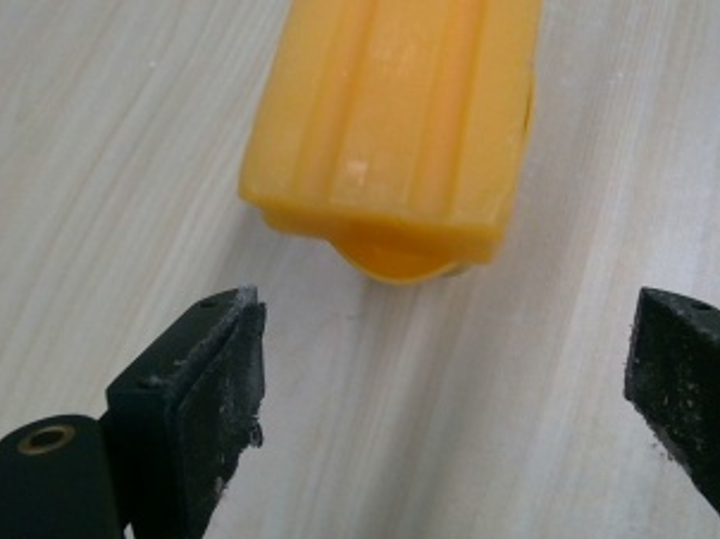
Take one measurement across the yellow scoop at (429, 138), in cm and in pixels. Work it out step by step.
Physical size ≈ 6.9 cm
Opposite edges: (256, 122), (524, 147)
Size in pixels = √((524 − 256)² + (147 − 122)²) = 269 px
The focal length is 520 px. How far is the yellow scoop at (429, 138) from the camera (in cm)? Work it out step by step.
Depth = focal length × physical size / size in pixels = 520 × 6.9 / 269 = 13.3 cm
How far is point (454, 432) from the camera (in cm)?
19.3
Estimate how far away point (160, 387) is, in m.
0.06
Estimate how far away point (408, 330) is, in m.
0.20
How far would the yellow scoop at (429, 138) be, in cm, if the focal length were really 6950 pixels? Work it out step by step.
Depth = focal length × physical size / size in pixels = 6950 × 6.9 / 269 = 178.3 cm
